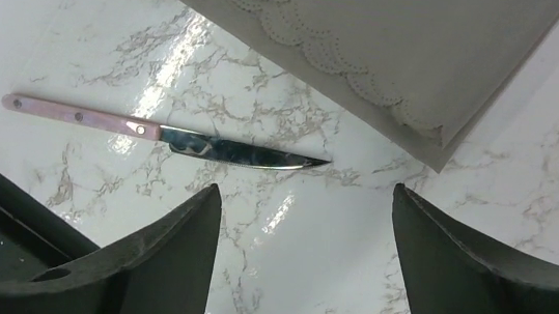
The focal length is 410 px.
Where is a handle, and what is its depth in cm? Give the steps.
Pixel: (124, 125)
Edges: (2, 100), (159, 132)
Size in the image = √((159 − 2)² + (132 − 100)²) = 160 px
Physical size ≈ 11.7 cm
Depth = focal length × physical size / size in the image = 410 × 11.7 / 160 = 30.0 cm
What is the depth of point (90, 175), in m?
0.296
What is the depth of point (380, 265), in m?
0.291
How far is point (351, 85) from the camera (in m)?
0.260
